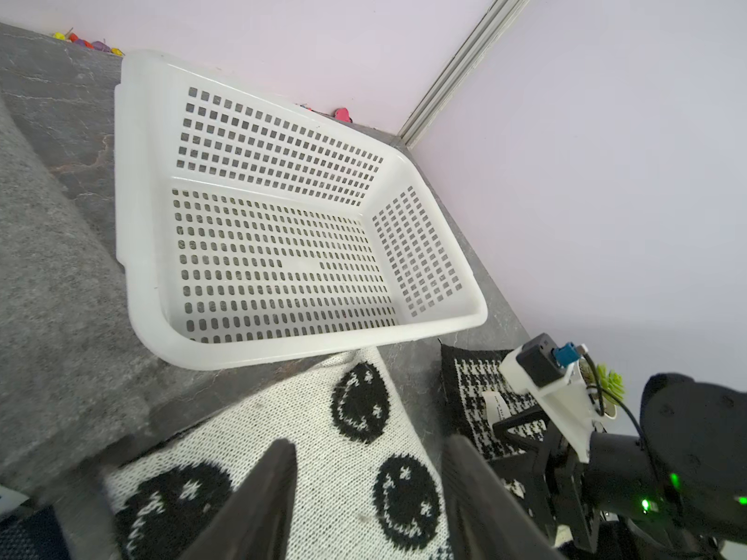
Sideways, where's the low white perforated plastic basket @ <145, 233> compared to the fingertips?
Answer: My estimate is 126 millimetres left.
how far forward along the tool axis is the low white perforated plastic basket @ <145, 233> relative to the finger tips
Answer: Roughly 111 millimetres ahead of the tips.
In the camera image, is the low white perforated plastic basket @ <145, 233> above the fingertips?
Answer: Yes.
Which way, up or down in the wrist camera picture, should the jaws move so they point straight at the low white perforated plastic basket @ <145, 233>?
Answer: Up, toward the low white perforated plastic basket @ <145, 233>.
